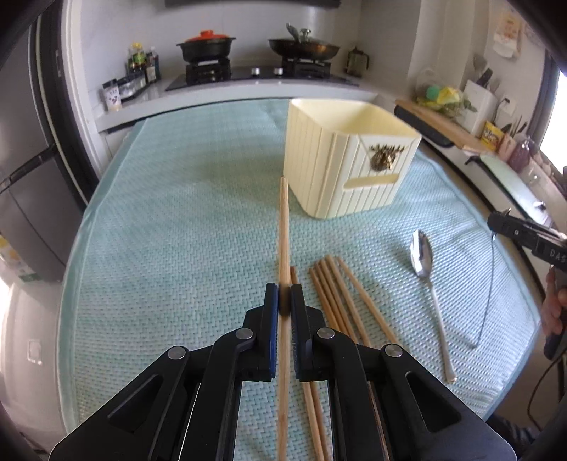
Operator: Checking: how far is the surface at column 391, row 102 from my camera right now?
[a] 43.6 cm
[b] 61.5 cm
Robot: [b]
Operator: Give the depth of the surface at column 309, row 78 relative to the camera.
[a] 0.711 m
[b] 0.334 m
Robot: [a]
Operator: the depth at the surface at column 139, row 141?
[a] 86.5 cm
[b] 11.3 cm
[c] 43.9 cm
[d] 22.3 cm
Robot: [c]
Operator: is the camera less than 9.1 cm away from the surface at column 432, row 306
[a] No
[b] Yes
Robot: [a]
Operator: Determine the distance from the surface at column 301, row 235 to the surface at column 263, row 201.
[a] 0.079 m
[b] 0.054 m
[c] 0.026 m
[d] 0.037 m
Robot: [a]
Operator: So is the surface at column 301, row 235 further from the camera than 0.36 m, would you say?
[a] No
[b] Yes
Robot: [a]
